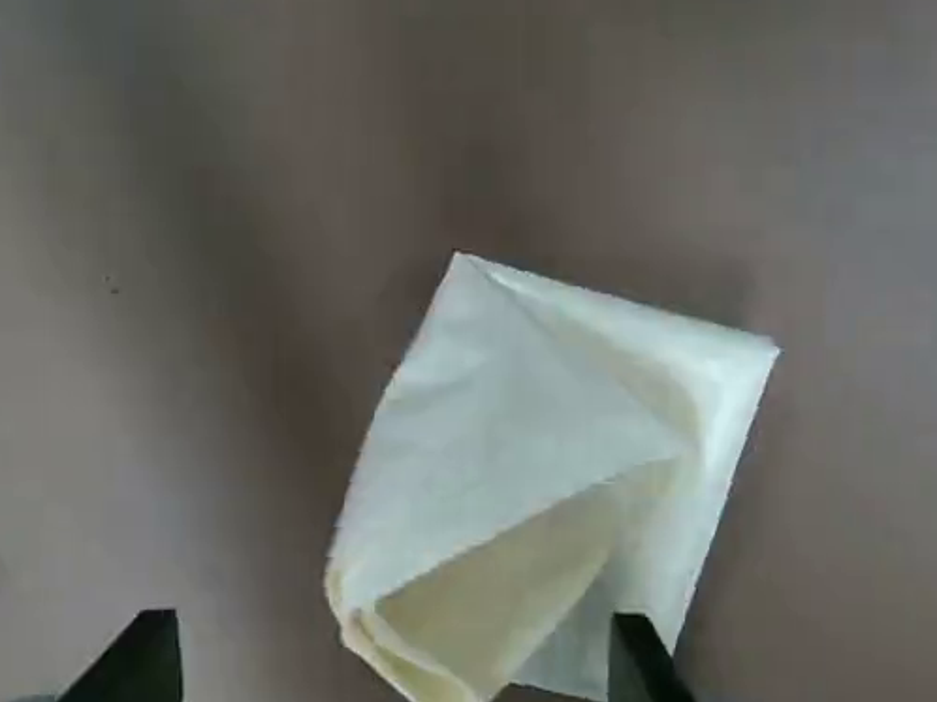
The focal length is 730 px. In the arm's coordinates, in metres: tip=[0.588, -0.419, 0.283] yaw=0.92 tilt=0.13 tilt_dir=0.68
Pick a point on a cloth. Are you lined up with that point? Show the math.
Cloth: pixel (557, 431)
Spot straight below the gripper: (369, 398)
Gap right in the picture ~ 0.096 m
Gap up in the picture ~ -0.009 m
Picture right, in the arm's axes = (cos(yaw), sin(yaw)) = (cos(0.92), sin(0.92)) = (0.606, 0.796)
Picture up, in the arm's axes = (-sin(yaw), cos(yaw)) = (-0.796, 0.606)
Move = gap right * picture right + gap up * picture up = 0.096 * (0.606, 0.796) + (-0.009) * (-0.796, 0.606) = (0.065, 0.071) m
Target = tip + move = (0.588, -0.419) + (0.065, 0.071) = (0.653, -0.348) m
Distance to move = sqrt(0.065**2 + 0.071**2) = 0.096 m
Lined up (within 0.02 m)? 0.096 >= 0.02, so no
